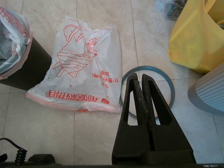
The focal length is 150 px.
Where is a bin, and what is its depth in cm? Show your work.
Location: (29, 72)
Opposite edges: (14, 87), (45, 50)
Span in pixels = sqrt((45 - 14)^2 + (87 - 50)^2) = 48 px
True span ≈ 18.4 cm
Depth = focal length * true span / span in pixels = 150 * 18.4 / 48 = 57.5 cm
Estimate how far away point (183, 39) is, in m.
0.628
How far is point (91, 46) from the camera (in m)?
0.684
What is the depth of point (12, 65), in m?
0.447
